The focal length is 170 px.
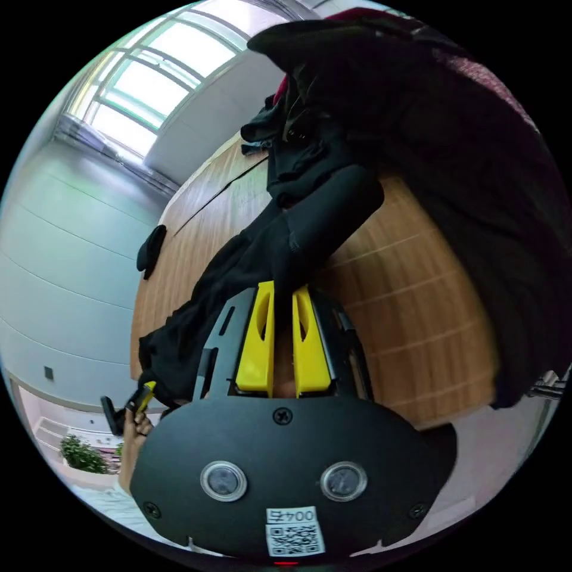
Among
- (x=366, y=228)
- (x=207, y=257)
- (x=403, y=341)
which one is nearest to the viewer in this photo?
(x=403, y=341)

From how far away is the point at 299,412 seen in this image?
0.046 m

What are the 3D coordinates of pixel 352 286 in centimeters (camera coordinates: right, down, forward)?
(9.9, -0.9, 24.5)

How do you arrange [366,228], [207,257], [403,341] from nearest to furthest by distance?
[403,341] < [366,228] < [207,257]

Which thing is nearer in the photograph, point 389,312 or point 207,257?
point 389,312

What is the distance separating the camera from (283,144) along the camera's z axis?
0.423 m

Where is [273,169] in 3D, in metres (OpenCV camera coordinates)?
(-0.046, -0.379, 0.435)

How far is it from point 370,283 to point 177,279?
2.232 ft

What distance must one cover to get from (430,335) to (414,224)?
6.81 inches

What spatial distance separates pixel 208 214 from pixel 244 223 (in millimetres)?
298

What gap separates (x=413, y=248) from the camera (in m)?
0.206

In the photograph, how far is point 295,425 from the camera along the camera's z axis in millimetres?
42

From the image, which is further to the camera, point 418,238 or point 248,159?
point 248,159

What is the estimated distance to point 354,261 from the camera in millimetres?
254

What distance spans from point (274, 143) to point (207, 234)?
0.419m

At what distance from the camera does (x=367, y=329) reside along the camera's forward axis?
21.5 centimetres

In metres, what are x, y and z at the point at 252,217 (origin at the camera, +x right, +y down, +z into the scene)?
(-0.098, -0.207, 0.428)

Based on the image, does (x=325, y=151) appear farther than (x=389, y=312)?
Yes

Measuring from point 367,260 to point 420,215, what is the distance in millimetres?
126

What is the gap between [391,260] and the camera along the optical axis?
8.70 inches

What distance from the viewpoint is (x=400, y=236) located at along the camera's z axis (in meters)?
0.221

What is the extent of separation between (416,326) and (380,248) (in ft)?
0.422

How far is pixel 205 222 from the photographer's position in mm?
595
